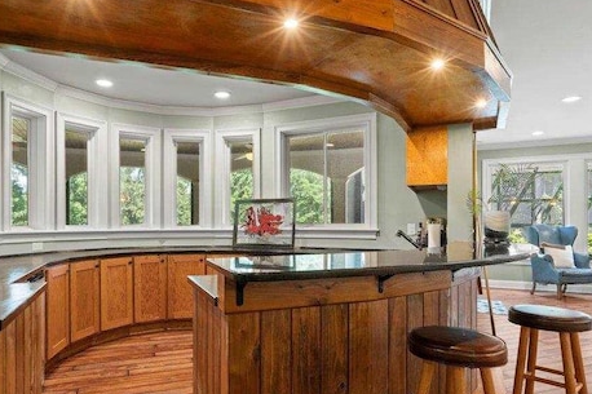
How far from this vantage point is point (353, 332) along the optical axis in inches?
77.6

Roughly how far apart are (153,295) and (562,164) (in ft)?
24.7

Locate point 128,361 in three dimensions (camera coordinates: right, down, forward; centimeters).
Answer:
(-150, 147, 344)

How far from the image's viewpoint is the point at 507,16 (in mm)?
3091

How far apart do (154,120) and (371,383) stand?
416cm

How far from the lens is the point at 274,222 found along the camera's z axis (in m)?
3.25

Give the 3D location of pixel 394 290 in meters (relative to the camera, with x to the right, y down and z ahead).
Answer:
(0.49, 0.48, 2.12)

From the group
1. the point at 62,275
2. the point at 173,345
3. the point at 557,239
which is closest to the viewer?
the point at 62,275

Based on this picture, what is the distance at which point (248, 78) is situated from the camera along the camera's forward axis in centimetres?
248

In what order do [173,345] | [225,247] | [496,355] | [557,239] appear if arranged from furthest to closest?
1. [557,239]
2. [225,247]
3. [173,345]
4. [496,355]

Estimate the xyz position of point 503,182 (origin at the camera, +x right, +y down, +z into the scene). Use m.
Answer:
(3.87, -0.24, 8.23)

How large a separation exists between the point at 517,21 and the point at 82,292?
417 centimetres

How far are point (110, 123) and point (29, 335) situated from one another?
11.5 ft

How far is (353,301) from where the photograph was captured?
1980mm

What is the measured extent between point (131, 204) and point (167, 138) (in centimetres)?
95

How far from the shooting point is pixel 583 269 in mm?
6992

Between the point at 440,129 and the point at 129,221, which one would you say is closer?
the point at 440,129

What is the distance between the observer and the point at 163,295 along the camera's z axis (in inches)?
172

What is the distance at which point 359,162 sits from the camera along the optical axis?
15.9 feet

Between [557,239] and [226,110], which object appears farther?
[557,239]

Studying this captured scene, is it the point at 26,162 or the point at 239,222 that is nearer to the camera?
the point at 26,162

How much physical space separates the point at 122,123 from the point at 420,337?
14.2 ft

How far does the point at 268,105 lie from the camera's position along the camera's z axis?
5.08 meters
